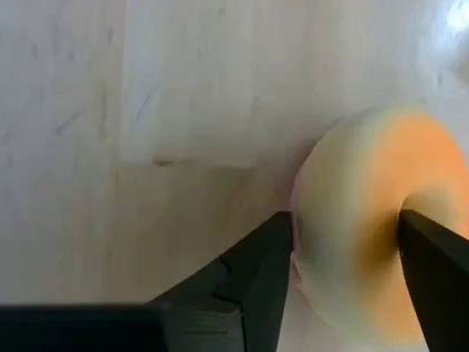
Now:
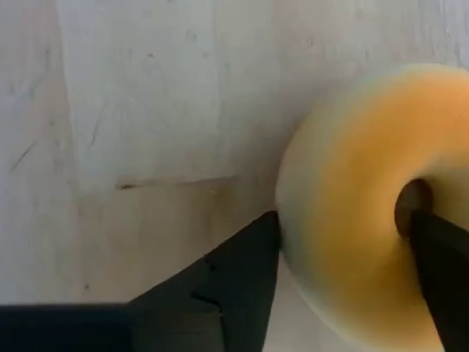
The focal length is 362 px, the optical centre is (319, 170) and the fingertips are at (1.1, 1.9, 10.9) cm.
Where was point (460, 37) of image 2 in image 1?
[427, 93]
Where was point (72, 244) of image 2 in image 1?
[103, 209]
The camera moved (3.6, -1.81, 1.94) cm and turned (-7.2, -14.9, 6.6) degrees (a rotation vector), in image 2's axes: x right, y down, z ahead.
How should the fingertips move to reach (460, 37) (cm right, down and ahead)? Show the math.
In image 1: (427, 93)
Lens distortion: small
Corrected for the turn = (427, 93) rotated by (7.2, 14.9, -6.6) degrees = (533, 11)
Shift in x = 533 - 460 = 73 px
Pixels from centre = 533 - 319 = 214 px
Depth = (focal length * move right - pixels from centre * move ahead) / shift = (362 * 3.6 - 214 * 1.94) / 73 = (1303.2 - 415.16) / 73 = 888.04 / 73 = 12.2 cm
Right of the camera = (x - centre x) * depth / focal length = (460 - 319) * 12.2 / 362 = 4.8 cm
Down from the camera = (y - centre y) * depth / focal length = (37 - 170) * 12.2 / 362 = -4.5 cm
Offset = (right, down, depth) - fingertips = (4.8, -4.5, 12.2) - (1.1, 1.9, 10.9) = (3.7, -6.4, 1.3) cm
Between the fingers? no
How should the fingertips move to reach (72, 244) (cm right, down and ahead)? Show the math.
In image 1: (103, 209)
Lens distortion: small
Corrected for the turn = (103, 209) rotated by (7.2, 14.9, -6.6) degrees = (219, 178)
Shift in x = 219 - 72 = 147 px
Pixels from centre = 219 - 319 = -100 px
Depth = (focal length * move right - pixels from centre * move ahead) / shift = (362 * 3.6 - (-100) * 1.94) / 147 = (1303.2 - (-194)) / 147 = 1497.2 / 147 = 10.2 cm
Right of the camera = (x - centre x) * depth / focal length = (72 - 319) * 10.2 / 362 = -7.0 cm
Down from the camera = (y - centre y) * depth / focal length = (244 - 170) * 10.2 / 362 = 2.1 cm
Offset = (right, down, depth) - fingertips = (-7.0, 2.1, 10.2) - (1.1, 1.9, 10.9) = (-8.1, 0.2, -0.7) cm
Between the fingers? no
